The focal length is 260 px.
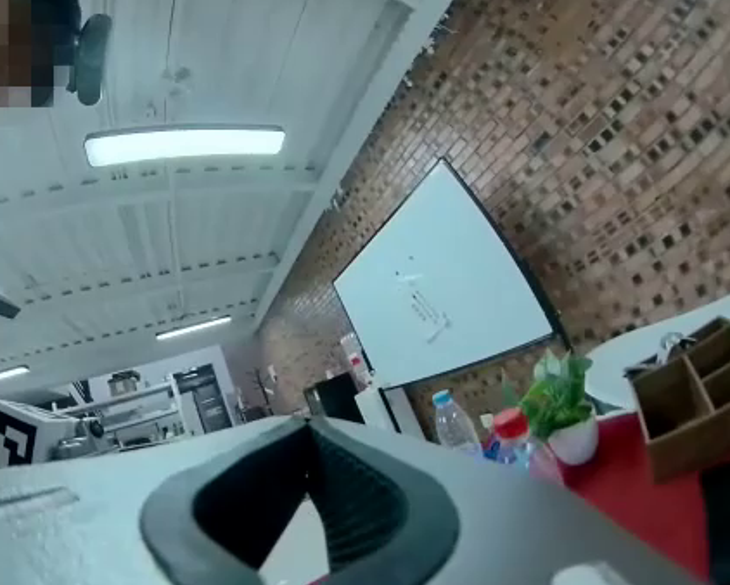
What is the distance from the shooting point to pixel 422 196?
1316 millimetres

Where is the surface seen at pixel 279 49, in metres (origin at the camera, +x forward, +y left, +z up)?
(1.288, 0.484, 1.620)

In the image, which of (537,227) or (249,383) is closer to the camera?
(537,227)

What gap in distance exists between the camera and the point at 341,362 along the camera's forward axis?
2797mm

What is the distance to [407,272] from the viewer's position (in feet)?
4.919

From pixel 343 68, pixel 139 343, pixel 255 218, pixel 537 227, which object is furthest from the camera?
pixel 139 343

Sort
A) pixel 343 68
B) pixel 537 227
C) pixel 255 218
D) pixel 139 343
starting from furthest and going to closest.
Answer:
pixel 139 343
pixel 255 218
pixel 343 68
pixel 537 227

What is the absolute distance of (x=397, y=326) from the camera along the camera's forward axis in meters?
1.642

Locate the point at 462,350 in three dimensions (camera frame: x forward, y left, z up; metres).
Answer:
(1.330, -0.506, -0.294)

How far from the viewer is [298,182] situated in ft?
7.795

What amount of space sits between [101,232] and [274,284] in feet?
8.020

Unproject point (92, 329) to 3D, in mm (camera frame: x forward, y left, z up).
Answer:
(2706, 4192, -611)

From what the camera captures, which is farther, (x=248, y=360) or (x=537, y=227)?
(x=248, y=360)

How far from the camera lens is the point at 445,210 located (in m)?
1.241

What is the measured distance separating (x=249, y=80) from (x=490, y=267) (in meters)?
1.886

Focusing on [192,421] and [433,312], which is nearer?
[433,312]

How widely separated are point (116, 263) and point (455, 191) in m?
3.226

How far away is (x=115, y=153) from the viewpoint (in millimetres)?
920

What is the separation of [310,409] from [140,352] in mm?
3865

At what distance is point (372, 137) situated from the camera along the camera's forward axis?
1832mm

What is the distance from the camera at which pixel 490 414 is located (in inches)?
63.01

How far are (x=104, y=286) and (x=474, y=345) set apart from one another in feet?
12.380

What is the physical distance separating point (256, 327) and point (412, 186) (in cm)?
430.9
